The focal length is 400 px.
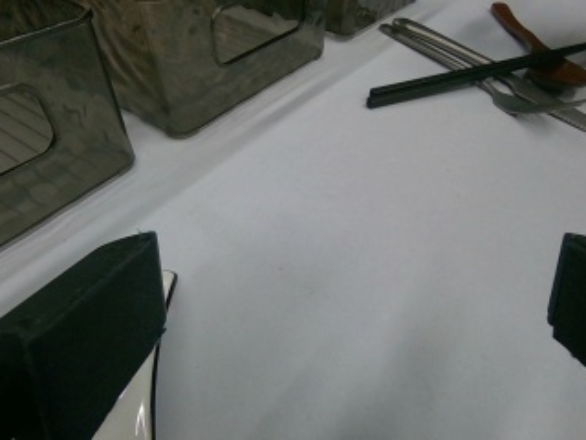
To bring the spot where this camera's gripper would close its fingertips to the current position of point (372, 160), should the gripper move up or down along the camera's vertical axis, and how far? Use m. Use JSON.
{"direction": "up", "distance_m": 0.042}

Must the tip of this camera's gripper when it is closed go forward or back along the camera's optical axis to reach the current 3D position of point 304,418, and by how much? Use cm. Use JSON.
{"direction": "forward", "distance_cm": 2.1}

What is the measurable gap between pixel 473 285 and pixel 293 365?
87 mm

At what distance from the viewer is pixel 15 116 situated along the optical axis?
240 millimetres

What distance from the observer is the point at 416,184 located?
21.3 cm

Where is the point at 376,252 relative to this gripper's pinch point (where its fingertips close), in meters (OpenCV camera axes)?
(0.021, 0.007, 0.069)

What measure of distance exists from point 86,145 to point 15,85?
0.131 feet

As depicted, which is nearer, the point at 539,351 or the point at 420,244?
the point at 539,351

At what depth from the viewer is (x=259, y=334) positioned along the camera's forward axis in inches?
6.05

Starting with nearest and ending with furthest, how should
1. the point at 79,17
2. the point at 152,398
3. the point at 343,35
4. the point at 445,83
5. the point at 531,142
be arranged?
the point at 152,398 → the point at 79,17 → the point at 531,142 → the point at 445,83 → the point at 343,35

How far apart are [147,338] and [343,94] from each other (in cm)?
23.2

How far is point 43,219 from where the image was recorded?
7.38 inches

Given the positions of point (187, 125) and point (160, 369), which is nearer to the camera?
point (160, 369)

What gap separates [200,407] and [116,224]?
3.74 inches

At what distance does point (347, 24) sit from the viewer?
0.320 meters

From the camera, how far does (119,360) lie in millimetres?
70

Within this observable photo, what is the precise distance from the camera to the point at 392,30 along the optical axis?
1.123 feet

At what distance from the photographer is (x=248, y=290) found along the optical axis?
167 mm

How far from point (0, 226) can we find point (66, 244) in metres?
0.025

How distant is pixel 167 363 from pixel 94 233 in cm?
7.5

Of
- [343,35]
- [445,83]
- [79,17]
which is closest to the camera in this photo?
[79,17]

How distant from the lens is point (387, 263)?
0.584 ft

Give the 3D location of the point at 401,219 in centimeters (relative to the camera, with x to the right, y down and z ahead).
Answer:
(5.5, 0.0, 19.6)

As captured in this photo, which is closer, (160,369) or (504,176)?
(160,369)

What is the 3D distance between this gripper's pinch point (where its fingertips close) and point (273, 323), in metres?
0.061

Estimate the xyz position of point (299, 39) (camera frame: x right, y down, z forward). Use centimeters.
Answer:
(0.5, -12.4, 27.3)

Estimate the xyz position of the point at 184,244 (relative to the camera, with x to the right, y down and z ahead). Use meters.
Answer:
(-0.048, 0.011, 0.182)
